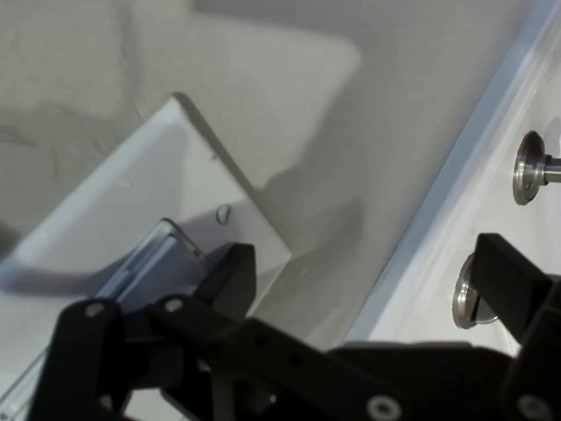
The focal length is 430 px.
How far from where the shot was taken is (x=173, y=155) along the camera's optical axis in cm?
12.9

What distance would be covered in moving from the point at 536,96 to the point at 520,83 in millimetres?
111

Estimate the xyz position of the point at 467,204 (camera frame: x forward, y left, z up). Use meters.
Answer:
(0.276, -0.120, 0.004)

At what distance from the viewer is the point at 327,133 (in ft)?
0.603

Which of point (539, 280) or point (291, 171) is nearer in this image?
point (539, 280)

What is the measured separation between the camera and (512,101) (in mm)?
294

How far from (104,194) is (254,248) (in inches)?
2.12

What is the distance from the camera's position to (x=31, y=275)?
107 millimetres

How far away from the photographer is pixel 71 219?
0.112 meters

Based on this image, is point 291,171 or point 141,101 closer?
point 141,101

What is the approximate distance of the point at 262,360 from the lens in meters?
0.086

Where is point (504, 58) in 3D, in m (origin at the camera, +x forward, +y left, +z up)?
(0.307, -0.160, 0.109)

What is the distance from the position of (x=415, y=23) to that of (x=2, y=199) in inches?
7.95

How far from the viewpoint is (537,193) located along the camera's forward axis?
0.441 m

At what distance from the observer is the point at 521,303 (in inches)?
5.13

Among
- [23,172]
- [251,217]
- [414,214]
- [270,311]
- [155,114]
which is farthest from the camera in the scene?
[414,214]

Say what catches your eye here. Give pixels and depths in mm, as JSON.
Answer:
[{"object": "round metal deadbolt", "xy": [464, 297], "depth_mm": 324}, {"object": "white switch plate", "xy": [131, 193], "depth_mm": 122}, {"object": "rocker switch", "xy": [161, 274], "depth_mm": 128}]

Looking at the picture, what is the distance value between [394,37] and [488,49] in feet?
0.382
